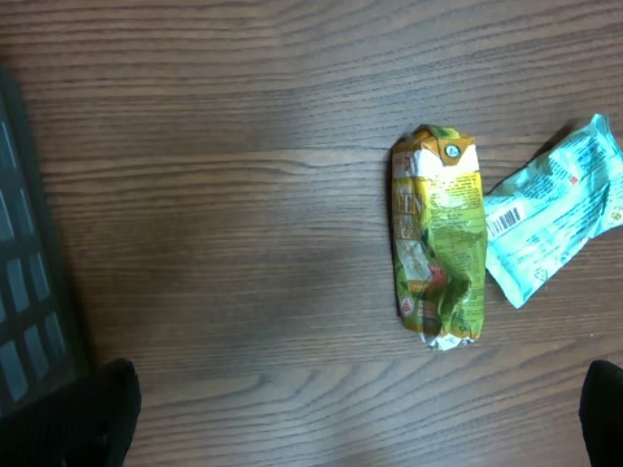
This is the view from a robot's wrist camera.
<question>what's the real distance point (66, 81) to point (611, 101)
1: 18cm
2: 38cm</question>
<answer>2</answer>
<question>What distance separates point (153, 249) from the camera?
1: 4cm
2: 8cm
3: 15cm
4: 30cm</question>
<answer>4</answer>
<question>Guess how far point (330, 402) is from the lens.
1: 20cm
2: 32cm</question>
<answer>2</answer>
